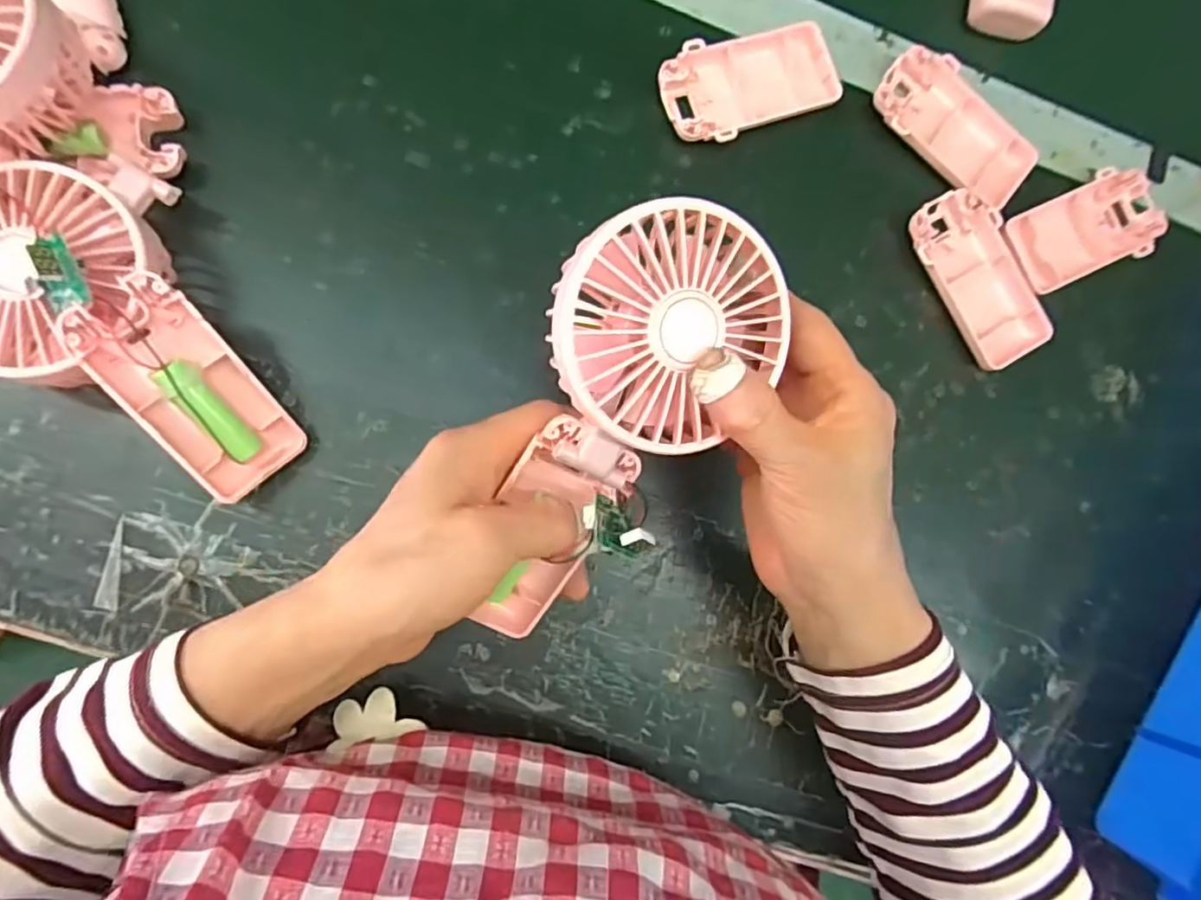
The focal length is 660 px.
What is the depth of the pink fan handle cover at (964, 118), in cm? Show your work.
Opposite edges: (892, 62), (1020, 185)
Physical size ≈ 9.9 cm
Apparent size = √((1020 - 892)² + (185 - 62)²) = 178 px
Distance = focal length × physical size / apparent size = 660 × 9.9 / 178 = 36.7 cm
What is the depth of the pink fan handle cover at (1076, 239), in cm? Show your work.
Opposite edges: (1014, 253), (1150, 182)
Physical size ≈ 8.7 cm
Apparent size = √((1150 - 1014)² + (253 - 182)²) = 153 px
Distance = focal length × physical size / apparent size = 660 × 8.7 / 153 = 37.5 cm
